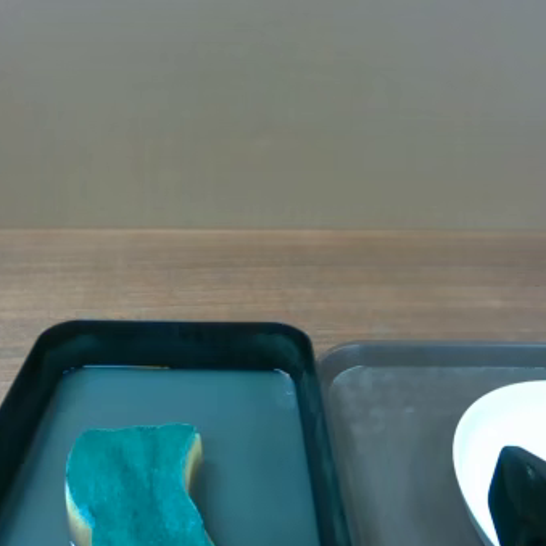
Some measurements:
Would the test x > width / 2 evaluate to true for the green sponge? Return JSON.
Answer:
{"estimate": "no"}
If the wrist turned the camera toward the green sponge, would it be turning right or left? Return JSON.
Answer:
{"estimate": "left"}
